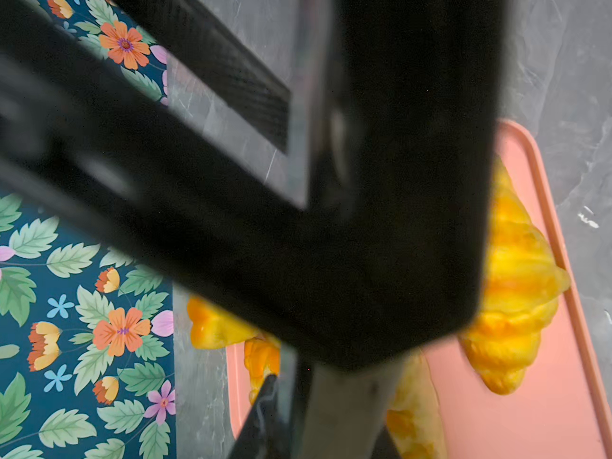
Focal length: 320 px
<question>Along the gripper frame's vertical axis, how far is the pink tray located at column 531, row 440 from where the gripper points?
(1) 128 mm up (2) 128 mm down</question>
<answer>2</answer>
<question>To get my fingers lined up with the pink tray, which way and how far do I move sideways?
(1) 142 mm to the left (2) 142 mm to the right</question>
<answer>2</answer>
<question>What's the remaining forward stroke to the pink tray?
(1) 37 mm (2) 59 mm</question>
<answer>2</answer>
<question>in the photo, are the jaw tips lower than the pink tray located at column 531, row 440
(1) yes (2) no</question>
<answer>2</answer>
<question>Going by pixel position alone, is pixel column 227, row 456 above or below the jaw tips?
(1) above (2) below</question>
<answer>2</answer>
